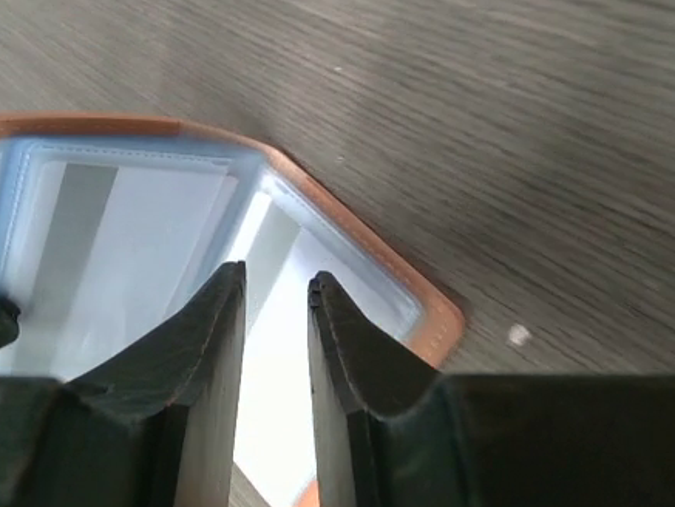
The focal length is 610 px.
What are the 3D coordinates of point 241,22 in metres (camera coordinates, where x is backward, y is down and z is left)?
(-0.172, -0.068, 0.028)

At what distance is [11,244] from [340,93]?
0.093 metres

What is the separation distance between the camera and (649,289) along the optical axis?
11.8 centimetres

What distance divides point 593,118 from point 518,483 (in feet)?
0.328

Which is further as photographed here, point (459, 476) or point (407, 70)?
point (407, 70)

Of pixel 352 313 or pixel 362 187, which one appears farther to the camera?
pixel 362 187

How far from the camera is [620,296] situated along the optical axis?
122 millimetres

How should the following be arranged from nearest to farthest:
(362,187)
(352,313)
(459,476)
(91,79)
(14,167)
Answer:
(459,476) < (352,313) < (14,167) < (362,187) < (91,79)

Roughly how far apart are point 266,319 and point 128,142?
0.067 m

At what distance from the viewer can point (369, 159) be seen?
6.02 inches

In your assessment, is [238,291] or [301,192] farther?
[301,192]

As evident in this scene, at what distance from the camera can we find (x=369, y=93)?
0.149 m

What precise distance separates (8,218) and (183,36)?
0.085 m

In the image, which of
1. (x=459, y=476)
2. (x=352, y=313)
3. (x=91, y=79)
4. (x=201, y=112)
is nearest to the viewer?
(x=459, y=476)

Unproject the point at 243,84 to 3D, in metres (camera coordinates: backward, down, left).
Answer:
(-0.177, -0.051, 0.028)

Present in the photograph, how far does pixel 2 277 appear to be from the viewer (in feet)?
0.503

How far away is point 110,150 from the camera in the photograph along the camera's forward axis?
145mm

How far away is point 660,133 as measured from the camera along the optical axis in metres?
0.110

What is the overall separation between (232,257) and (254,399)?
4.7 centimetres

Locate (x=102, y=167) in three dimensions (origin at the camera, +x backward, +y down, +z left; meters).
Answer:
(-0.146, -0.021, 0.059)

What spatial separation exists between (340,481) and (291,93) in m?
0.120

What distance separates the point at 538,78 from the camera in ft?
0.399

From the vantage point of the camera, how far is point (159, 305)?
0.186 m
